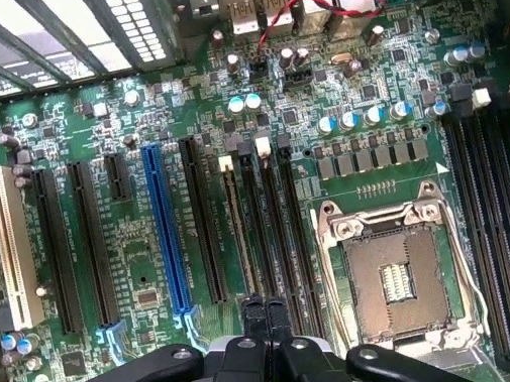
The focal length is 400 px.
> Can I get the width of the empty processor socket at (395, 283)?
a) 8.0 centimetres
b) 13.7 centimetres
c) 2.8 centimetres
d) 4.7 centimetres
d
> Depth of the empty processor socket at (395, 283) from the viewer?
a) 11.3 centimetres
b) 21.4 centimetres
b
